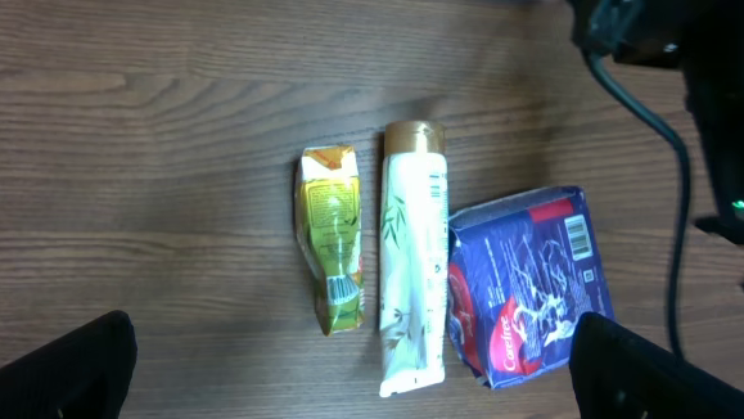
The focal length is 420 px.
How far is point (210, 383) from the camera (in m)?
0.33
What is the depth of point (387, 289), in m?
0.32
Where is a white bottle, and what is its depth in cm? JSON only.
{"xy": [414, 183], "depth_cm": 30.8}
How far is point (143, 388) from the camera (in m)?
0.32
